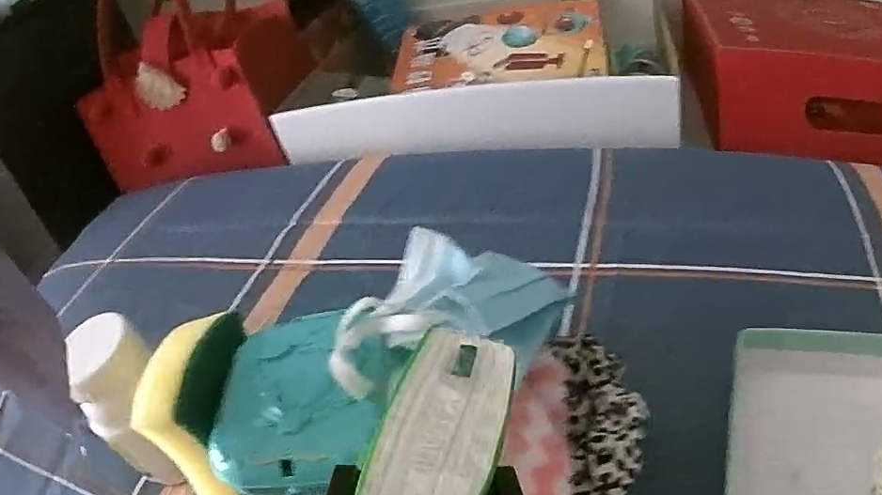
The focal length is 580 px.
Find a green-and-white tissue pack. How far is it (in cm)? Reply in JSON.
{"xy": [440, 435], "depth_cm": 10.5}
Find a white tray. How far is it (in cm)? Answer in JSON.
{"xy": [764, 411], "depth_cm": 24.1}
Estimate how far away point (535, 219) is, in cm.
38.6
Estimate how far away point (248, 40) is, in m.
0.532
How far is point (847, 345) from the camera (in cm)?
22.4
